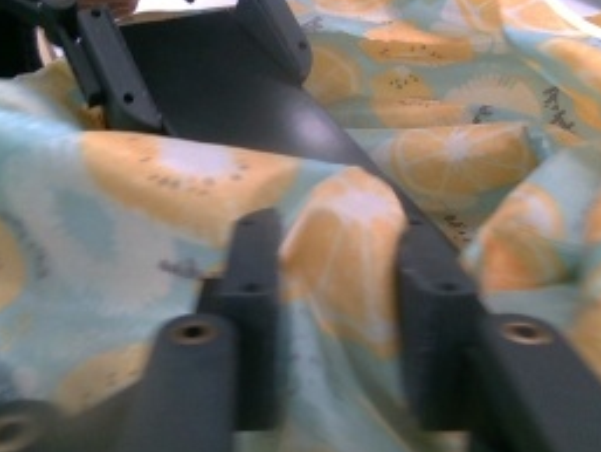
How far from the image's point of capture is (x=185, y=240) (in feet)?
0.340

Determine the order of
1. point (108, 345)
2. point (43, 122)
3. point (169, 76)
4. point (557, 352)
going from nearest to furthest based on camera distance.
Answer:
point (557, 352)
point (108, 345)
point (43, 122)
point (169, 76)

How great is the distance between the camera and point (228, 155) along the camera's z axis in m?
0.117

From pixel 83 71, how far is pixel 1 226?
0.045 metres

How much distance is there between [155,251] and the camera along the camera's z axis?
106 millimetres

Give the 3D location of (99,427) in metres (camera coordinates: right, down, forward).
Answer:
(-0.024, 0.024, 0.061)

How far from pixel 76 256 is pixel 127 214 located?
1.7 centimetres

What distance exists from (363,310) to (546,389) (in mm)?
33

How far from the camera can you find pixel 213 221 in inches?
4.01

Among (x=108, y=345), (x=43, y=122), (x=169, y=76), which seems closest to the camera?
(x=108, y=345)

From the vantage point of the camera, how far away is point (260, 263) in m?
0.082

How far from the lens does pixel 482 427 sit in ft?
0.233

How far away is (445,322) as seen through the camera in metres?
0.075

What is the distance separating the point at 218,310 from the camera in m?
0.075

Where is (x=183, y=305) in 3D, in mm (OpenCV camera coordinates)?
(-23, 15, 98)

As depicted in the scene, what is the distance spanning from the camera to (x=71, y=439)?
0.058m

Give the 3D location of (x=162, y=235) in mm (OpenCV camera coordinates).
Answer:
(-29, 2, 106)

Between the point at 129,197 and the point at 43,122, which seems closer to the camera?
the point at 129,197

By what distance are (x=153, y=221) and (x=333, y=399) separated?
0.052m

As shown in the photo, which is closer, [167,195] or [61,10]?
[167,195]

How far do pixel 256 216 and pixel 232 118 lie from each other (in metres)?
0.063

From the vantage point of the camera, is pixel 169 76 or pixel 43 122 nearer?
pixel 43 122
